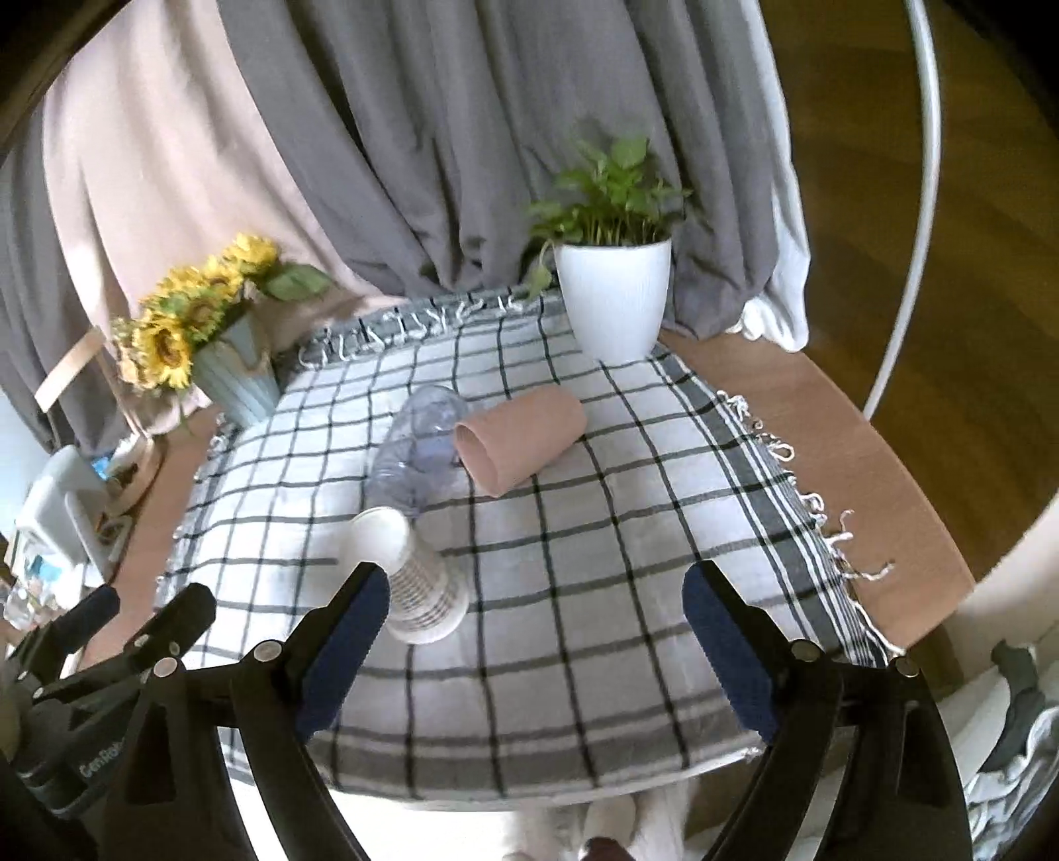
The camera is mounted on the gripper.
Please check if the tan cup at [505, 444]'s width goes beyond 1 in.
Yes
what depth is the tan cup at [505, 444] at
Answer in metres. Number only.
0.333
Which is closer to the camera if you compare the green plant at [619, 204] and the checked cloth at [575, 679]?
checked cloth
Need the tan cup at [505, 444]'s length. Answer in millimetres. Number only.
122
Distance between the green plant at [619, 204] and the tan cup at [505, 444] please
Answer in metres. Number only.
0.272
